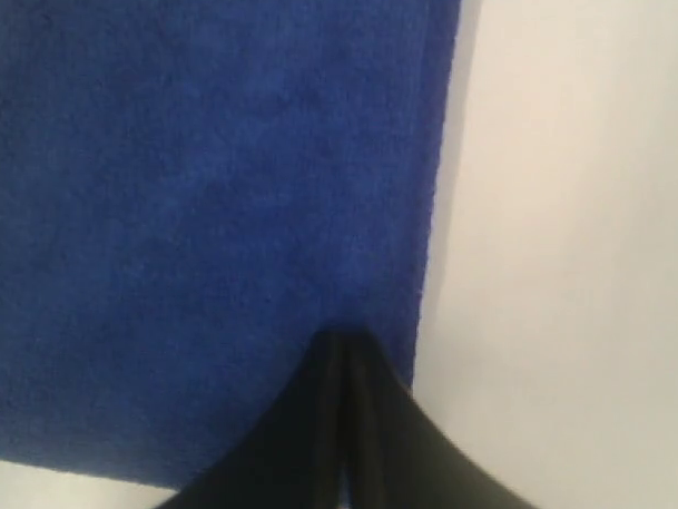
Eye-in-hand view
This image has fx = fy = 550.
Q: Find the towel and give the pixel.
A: (212, 153)
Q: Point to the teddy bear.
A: no teddy bear visible
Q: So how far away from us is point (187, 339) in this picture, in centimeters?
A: 13.0 centimeters
